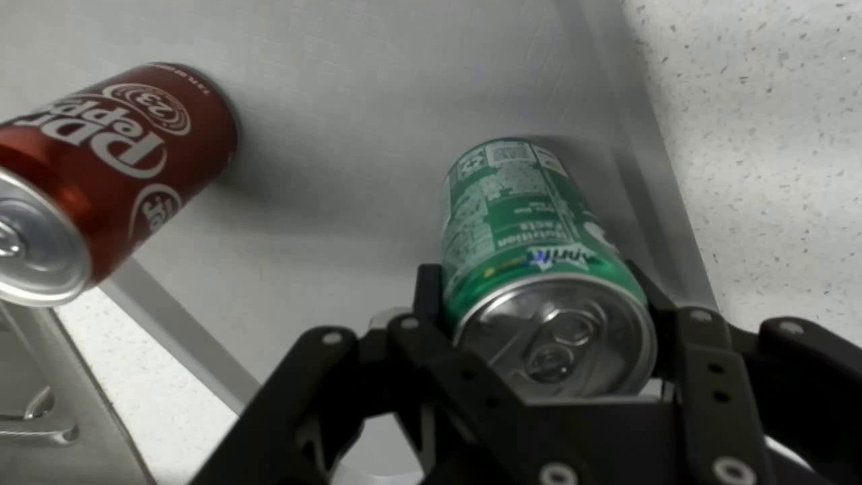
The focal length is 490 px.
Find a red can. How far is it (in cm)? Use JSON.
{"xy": [127, 147], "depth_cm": 16.9}
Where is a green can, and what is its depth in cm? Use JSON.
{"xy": [522, 208], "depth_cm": 14.9}
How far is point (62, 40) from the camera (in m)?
0.222
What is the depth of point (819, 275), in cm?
24.9
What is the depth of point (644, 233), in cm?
24.4
